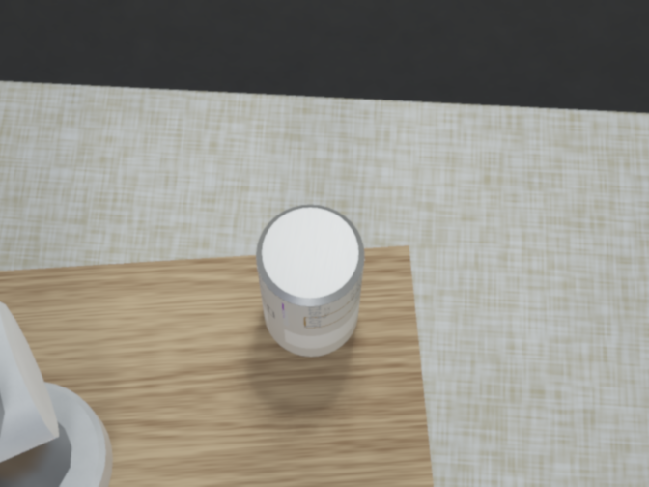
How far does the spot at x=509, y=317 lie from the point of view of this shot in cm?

around 79.5 centimetres

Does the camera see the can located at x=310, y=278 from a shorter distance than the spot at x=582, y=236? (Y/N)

Y

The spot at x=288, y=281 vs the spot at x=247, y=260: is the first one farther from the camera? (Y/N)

N

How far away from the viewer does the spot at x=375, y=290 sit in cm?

around 80.1 centimetres

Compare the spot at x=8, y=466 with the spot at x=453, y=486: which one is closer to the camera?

the spot at x=8, y=466

